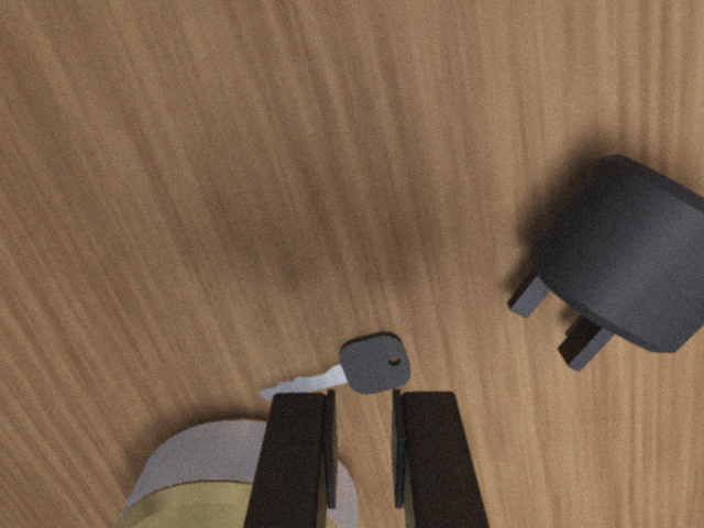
Can you tell if the point at (355, 409) is closer to the camera than the charger at (622, 262)? Yes or no?
=> no
For the log: distance between the charger at (622, 262) and the key at (355, 369)? Measure in centimetres.
=> 8.8
How far off is the key at (355, 369) from whoever took this picture? Measure in centimetres.
=> 16.1
Which one is more in the foreground, the point at (428, 373) or the point at (228, 198)?
=> point at (228, 198)
Which is nearer to us in this shot, the point at (39, 483) or the point at (628, 160)?
=> point at (628, 160)
